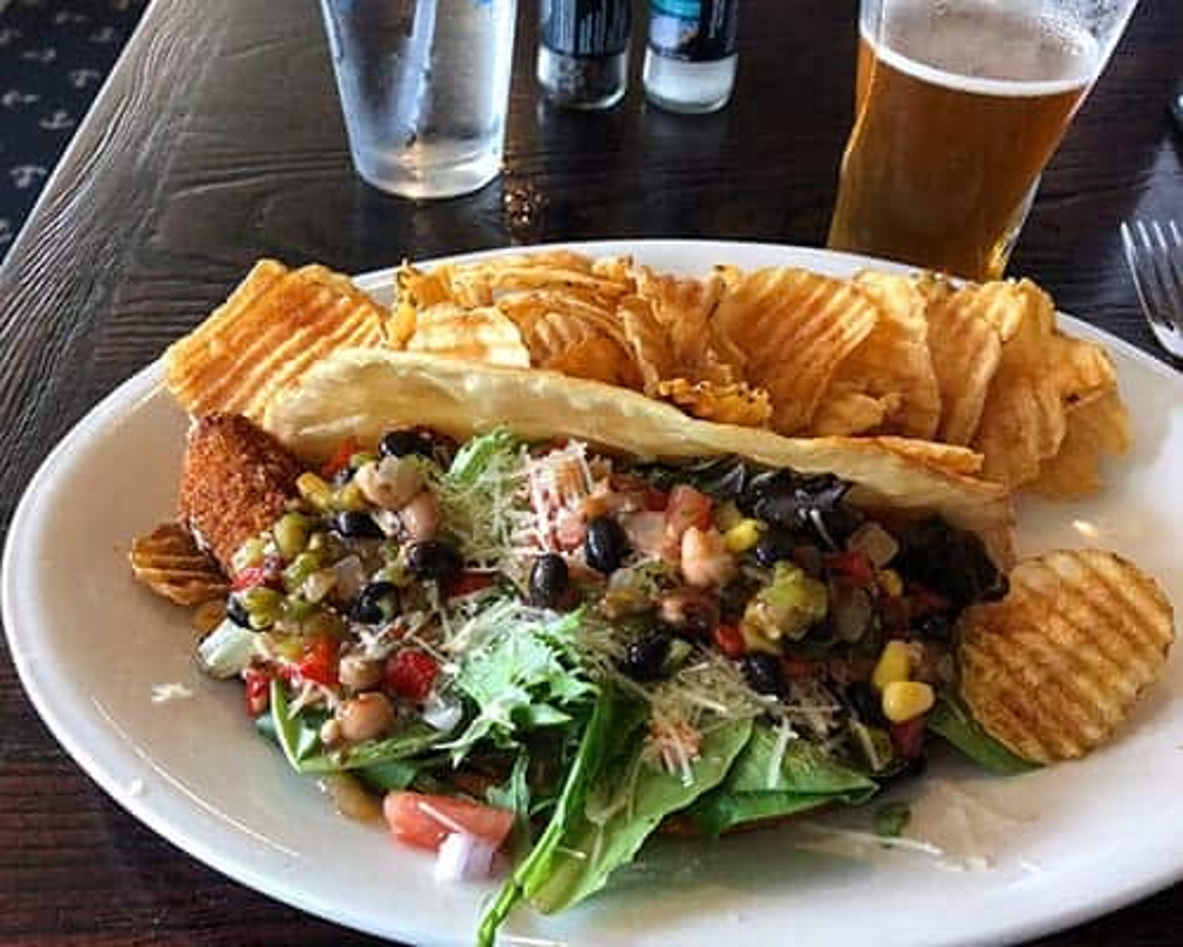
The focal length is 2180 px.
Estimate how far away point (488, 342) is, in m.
0.556
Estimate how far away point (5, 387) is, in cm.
66.6
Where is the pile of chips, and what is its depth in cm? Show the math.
Location: (796, 353)
Opposite edges: (398, 290), (1122, 410)
Size in pixels = sqrt((1122 - 398)^2 + (410 - 290)^2) = 734 px
Actual size ≈ 20.1 cm
Depth = focal length * actual size / size in pixels = 2180 * 20.1 / 734 = 59.7 cm
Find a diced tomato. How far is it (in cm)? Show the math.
Location: (443, 820)
Opposite edges: (384, 813), (512, 825)
Size in pixels = sqrt((512 - 384)^2 + (825 - 813)^2) = 129 px
Actual size ≈ 2.9 cm
Depth = focal length * actual size / size in pixels = 2180 * 2.9 / 129 = 49.0 cm
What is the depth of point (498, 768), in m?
0.520
